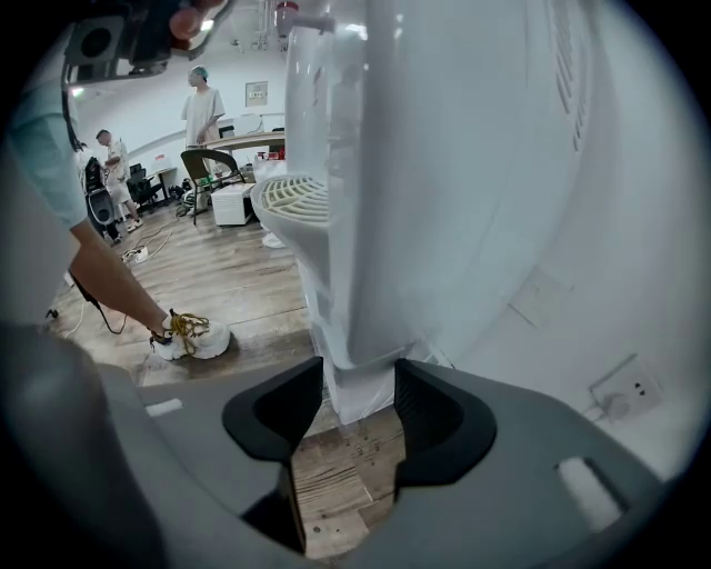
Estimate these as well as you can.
1. From where this photo was taken, how far away is the spot at pixel [232, 163]? Use a full sentence.
Along the camera's viewing axis, the spot at pixel [232, 163] is 101 centimetres out.
2. Determine the additional camera distance of the spot at pixel [212, 190] over the spot at pixel [262, 259]. Use a full sentence.
Behind the spot at pixel [262, 259], at a greater camera distance, sits the spot at pixel [212, 190], by 24 centimetres.
3. How much larger is the depth of the spot at pixel [276, 136] than that of the spot at pixel [208, 229]? Use a full sentence.
The spot at pixel [276, 136] sits deeper in the scene than the spot at pixel [208, 229], by 21 centimetres.
4. Checking: how far is the spot at pixel [212, 190] from the spot at pixel [276, 136]? Use a full sentence.
Measured in 3D, the distance from the spot at pixel [212, 190] to the spot at pixel [276, 136] is 84 centimetres.
5. what is distance of the spot at pixel [232, 203] to the camera
Use a full sentence.
The spot at pixel [232, 203] is at a depth of 99 centimetres.
